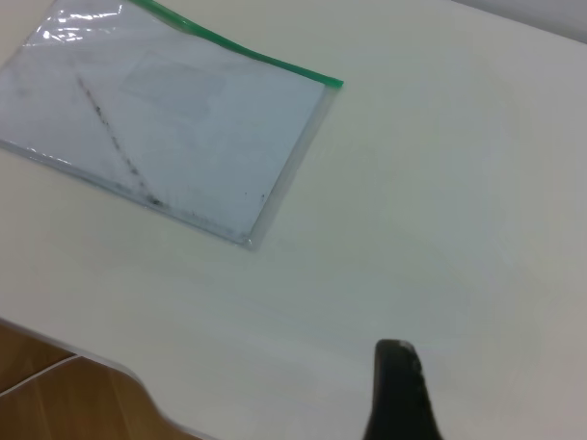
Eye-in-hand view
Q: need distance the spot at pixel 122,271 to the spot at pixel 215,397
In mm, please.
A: Approximately 136 millimeters.
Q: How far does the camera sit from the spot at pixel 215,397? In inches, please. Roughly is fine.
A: The depth is 18 inches.
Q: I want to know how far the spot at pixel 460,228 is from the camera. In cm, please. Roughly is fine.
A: About 56 centimeters from the camera.
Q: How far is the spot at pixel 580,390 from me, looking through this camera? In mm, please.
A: Roughly 490 millimeters.
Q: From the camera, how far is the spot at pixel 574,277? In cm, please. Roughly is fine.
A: About 55 centimeters from the camera.
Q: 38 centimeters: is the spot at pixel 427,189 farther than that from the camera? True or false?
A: true
